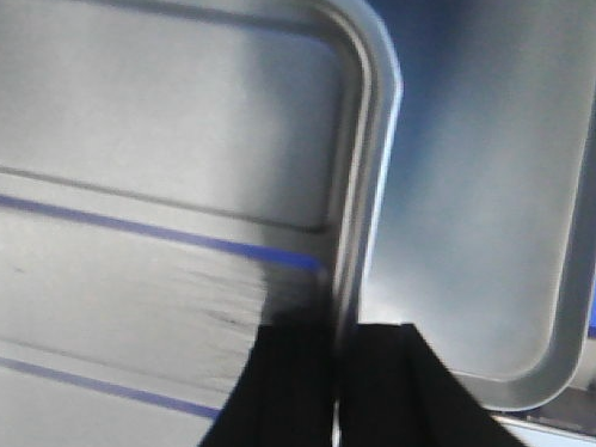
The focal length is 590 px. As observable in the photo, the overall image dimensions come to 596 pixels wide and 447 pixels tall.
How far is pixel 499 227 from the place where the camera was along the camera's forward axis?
0.938 feet

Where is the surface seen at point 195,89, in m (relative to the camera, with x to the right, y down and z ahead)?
(-0.021, -0.027, 0.120)

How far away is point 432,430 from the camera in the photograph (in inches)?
2.92

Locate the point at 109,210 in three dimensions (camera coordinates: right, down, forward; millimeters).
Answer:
(-40, -3, 129)

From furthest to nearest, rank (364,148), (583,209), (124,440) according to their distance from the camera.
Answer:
(583,209), (124,440), (364,148)

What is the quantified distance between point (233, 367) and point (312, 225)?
0.133ft

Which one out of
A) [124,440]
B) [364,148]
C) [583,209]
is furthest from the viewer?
[583,209]

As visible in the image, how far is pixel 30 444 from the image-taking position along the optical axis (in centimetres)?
15.4

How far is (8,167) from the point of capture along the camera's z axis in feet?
0.435

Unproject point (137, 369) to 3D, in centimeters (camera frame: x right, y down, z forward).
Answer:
(-3.6, 3.3, 13.8)

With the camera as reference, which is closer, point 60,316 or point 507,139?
point 60,316

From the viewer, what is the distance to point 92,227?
5.12 inches

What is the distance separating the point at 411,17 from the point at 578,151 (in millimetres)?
103

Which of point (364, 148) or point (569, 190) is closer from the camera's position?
point (364, 148)

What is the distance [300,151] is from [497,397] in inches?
8.62

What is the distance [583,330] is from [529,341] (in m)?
0.027

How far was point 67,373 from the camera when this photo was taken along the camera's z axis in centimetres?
14.3

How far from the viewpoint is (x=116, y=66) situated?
0.124 m

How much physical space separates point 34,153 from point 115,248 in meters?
0.027

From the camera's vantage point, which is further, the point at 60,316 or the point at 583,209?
the point at 583,209

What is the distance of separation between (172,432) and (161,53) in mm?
87

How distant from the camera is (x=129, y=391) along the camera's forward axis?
0.141m

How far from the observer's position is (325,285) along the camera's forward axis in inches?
4.35
